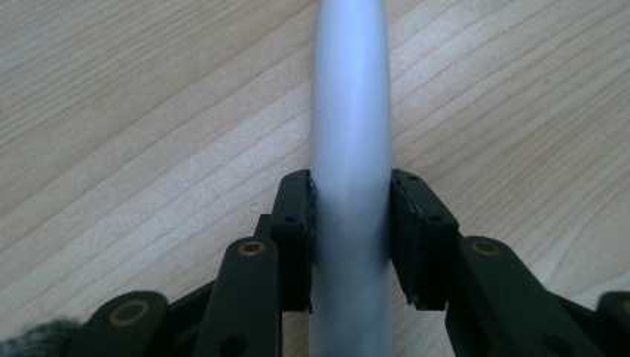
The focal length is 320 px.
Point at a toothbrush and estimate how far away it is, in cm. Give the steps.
Pixel: (351, 149)
Opposite edges: (314, 178), (390, 178)
Apparent span = 390 - 314 = 76 px
True span ~ 2.1 cm
Depth = focal length * true span / apparent span = 320 * 2.1 / 76 = 8.8 cm
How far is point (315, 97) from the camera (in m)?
0.088
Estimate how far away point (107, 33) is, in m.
0.113
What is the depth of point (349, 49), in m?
0.081
